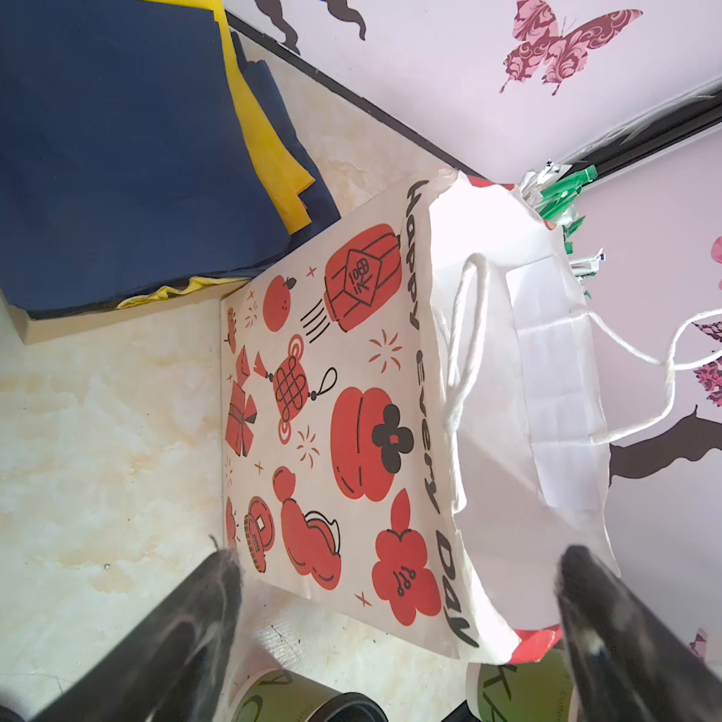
Would you need to slide right to line up with the bag at column 416, row 452? Answer yes or no.
yes
Moving forward 40 mm along where it's aimed, does the hand stay short of the bag at column 416, row 452? Answer yes or no.
yes
